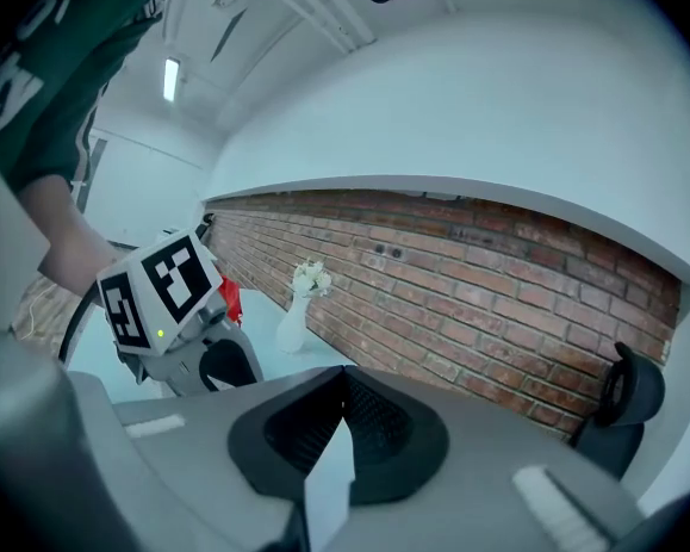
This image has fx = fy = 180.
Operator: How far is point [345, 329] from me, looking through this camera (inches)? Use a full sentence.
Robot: Along the camera's viewing axis, point [345, 329] is 28.1 inches out.
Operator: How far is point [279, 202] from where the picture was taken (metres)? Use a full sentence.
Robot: Point [279, 202] is at a depth of 1.205 metres.
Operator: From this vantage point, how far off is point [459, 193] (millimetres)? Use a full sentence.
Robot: The camera sees point [459, 193] at a depth of 482 millimetres.
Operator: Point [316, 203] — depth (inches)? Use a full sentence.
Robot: In this image, the depth of point [316, 203] is roughly 37.6 inches.
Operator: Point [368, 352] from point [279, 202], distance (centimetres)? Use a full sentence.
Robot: Going straight from point [368, 352] to point [279, 202] covers 113.9 centimetres.
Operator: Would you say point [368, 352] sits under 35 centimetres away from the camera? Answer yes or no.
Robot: No.
